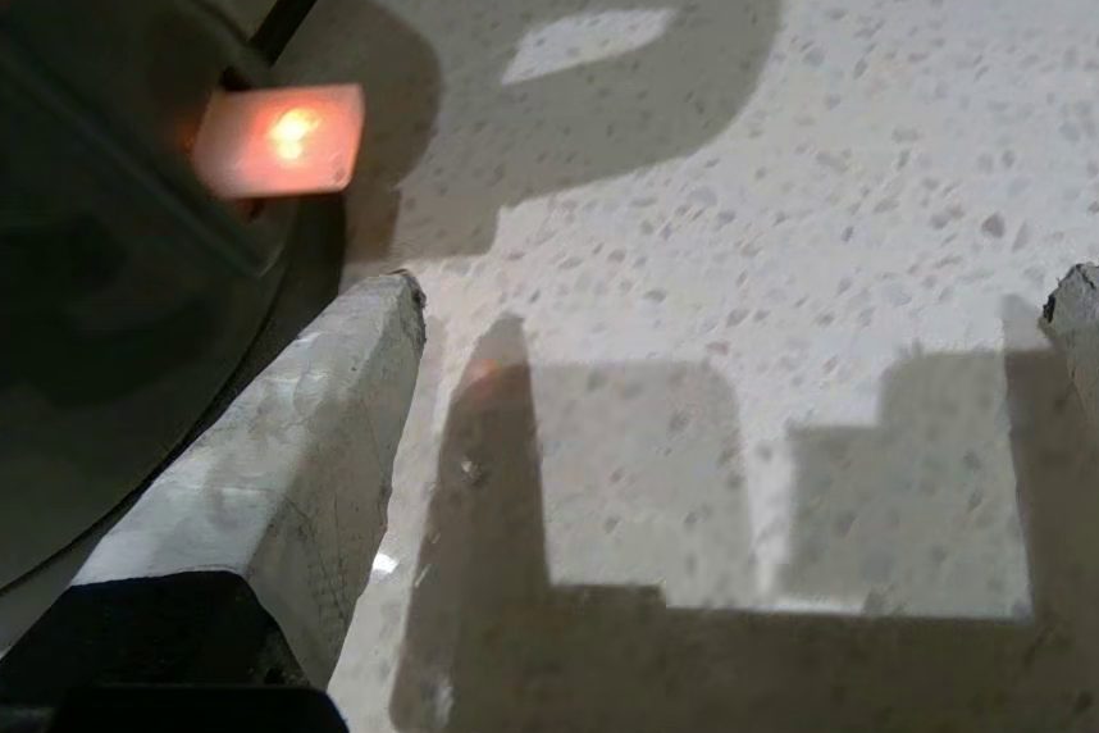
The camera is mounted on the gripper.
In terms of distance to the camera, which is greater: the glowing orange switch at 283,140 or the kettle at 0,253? The more distant is the glowing orange switch.
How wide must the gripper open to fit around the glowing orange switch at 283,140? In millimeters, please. 16mm
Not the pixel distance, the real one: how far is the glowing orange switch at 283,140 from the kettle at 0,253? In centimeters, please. They're about 3.9cm apart.
